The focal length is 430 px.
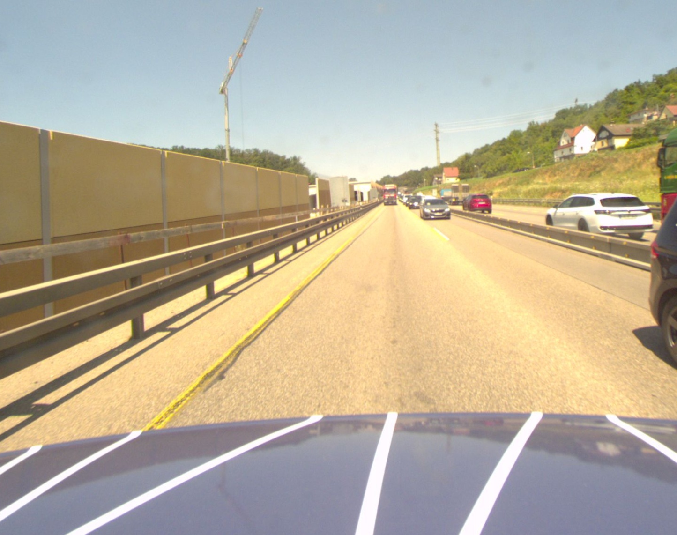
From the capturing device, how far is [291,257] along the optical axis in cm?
1300

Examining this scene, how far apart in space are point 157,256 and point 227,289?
7.16m

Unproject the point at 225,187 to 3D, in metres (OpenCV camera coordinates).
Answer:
(-5.11, -3.78, 20.35)

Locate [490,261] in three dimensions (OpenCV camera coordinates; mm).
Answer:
(3799, -145, 10181)

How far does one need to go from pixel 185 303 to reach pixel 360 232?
49.6 ft

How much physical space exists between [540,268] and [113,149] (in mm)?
11833

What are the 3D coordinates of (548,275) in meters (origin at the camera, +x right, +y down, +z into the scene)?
(4.21, 0.16, 8.12)

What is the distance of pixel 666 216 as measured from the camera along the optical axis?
3407 mm

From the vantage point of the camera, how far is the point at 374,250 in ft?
44.6

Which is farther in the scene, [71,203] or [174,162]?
[174,162]

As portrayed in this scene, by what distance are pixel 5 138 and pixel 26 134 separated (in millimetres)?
543

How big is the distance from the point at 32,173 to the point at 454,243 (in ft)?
37.5

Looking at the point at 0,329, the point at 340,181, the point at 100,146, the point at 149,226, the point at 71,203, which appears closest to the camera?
the point at 0,329

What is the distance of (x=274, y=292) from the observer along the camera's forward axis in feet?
27.3

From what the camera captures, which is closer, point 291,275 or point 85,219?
point 291,275

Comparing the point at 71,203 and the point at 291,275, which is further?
the point at 71,203

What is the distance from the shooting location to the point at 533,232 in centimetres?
1385

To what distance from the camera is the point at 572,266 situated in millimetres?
8935

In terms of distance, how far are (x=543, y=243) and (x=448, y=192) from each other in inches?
2497

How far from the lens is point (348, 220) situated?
27.0 m

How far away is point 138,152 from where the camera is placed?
1376 centimetres

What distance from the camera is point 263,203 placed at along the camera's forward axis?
25868 millimetres

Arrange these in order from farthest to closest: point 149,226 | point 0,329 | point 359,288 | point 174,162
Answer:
1. point 174,162
2. point 149,226
3. point 359,288
4. point 0,329
